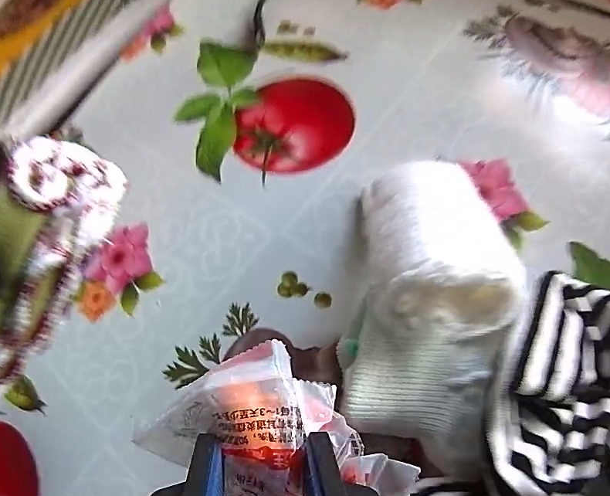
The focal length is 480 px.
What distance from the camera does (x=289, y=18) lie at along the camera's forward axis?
28.5cm

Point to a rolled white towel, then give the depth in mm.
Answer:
[441, 249], 133 mm

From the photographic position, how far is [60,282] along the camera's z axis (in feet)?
0.411

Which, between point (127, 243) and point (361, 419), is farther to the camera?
point (127, 243)

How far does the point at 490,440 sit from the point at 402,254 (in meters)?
0.061

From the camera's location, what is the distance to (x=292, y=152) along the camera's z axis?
0.792ft

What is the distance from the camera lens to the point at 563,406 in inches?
5.10

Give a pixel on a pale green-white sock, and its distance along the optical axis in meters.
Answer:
(402, 388), 0.140 meters

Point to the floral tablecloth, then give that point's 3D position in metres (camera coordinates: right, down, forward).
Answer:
(414, 56), at (0.064, -0.112, 0.256)

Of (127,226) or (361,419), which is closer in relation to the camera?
(361,419)

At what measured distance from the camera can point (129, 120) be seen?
275 millimetres

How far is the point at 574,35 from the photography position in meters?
0.250

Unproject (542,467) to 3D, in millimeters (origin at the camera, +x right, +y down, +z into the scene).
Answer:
(74, 63, 120)

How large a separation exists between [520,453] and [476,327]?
0.132 ft

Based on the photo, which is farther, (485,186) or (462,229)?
(485,186)

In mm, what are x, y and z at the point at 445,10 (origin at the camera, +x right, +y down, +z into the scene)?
(91, -155, 270)

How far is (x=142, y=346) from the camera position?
0.212m

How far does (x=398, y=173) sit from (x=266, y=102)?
0.096 m

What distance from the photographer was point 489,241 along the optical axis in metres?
0.137

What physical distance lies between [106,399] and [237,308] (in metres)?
0.078

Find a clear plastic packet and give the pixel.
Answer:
(252, 419)

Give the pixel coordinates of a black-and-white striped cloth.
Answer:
[560, 372]
